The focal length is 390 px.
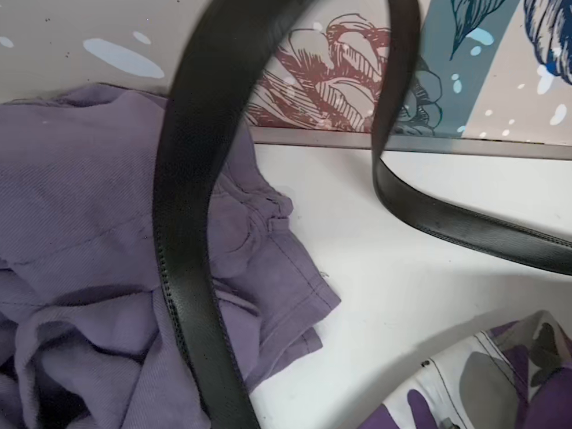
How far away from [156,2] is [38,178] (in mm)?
192

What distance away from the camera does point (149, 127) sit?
315 mm

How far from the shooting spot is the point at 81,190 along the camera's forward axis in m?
0.26

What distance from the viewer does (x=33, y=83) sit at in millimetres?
446

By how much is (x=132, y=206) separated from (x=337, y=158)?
222 mm

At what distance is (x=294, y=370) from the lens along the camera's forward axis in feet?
1.04

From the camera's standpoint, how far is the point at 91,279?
0.26 m

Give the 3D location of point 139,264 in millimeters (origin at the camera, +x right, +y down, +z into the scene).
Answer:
(-88, 30, 262)

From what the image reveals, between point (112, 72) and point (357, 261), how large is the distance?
295 mm

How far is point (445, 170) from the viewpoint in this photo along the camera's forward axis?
41.7cm

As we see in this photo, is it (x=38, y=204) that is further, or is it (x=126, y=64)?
(x=126, y=64)

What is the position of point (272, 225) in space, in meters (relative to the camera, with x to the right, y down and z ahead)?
(-0.009, 0.010, 0.345)

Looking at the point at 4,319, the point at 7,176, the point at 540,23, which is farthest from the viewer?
the point at 540,23

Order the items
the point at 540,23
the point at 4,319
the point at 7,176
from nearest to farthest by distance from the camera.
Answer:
1. the point at 7,176
2. the point at 4,319
3. the point at 540,23

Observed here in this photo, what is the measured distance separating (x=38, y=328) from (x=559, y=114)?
53.8 centimetres

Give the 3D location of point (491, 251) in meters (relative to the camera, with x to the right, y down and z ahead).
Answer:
(0.210, 0.035, 0.367)

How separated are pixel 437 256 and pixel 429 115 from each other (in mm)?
169

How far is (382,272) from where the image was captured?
0.36 metres

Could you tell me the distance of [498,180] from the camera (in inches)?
16.27

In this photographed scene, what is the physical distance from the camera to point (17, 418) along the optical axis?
262 mm

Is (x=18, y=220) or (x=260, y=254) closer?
(x=18, y=220)

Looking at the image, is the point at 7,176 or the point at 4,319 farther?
the point at 4,319

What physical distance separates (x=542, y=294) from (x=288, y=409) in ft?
0.88
